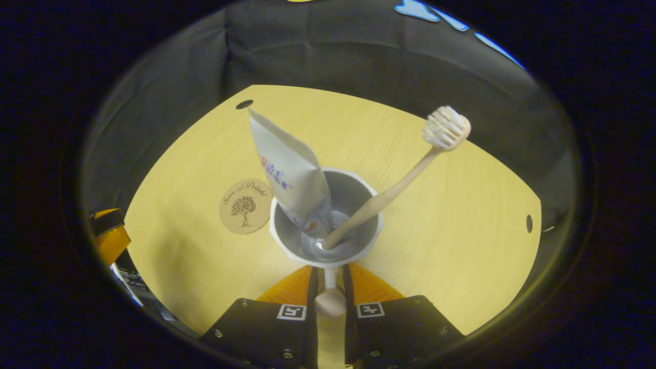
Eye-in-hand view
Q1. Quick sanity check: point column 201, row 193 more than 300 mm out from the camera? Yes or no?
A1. No.

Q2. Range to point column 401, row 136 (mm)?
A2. 259 mm.

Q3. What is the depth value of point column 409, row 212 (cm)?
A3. 18.9 cm.

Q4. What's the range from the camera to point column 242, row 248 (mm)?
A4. 176 mm.

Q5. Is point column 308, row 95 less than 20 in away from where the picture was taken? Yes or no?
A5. Yes.

